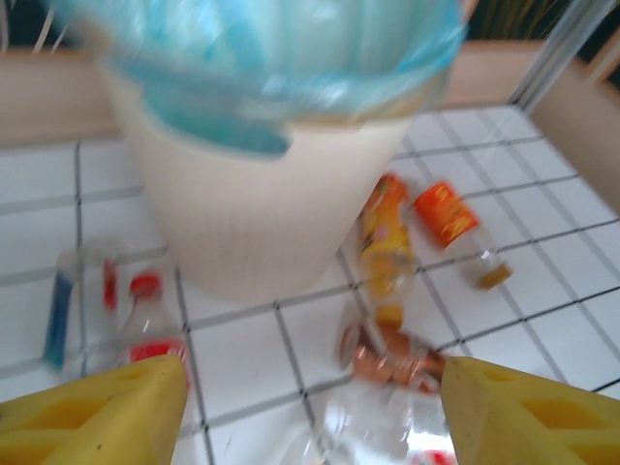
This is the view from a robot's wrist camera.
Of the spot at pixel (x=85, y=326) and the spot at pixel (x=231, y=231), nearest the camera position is the spot at pixel (x=231, y=231).
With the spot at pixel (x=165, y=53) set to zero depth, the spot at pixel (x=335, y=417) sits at 6.3 in.
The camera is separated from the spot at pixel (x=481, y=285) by 19.5 in.
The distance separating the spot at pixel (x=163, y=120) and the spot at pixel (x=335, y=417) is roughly 11.0 in.
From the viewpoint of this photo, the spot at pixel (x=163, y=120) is 8.7 in away.
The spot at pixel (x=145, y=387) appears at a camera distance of 2.9 in.
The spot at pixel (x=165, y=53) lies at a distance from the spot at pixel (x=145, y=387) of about 6.4 in.
